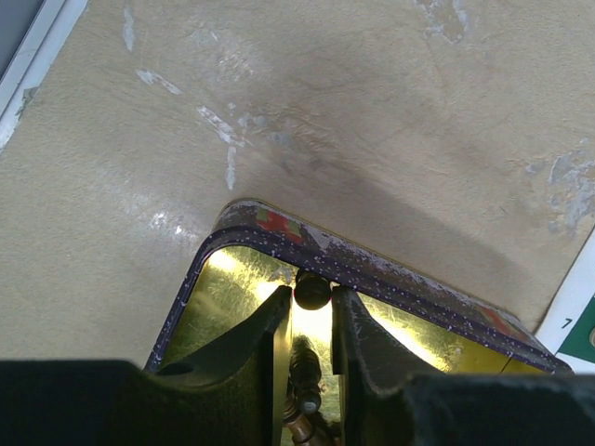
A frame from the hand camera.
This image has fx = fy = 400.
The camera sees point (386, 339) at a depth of 0.095 m.
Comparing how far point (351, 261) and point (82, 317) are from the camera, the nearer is point (351, 261).
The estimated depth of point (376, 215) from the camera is 0.183 m.
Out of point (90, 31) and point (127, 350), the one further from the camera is point (127, 350).
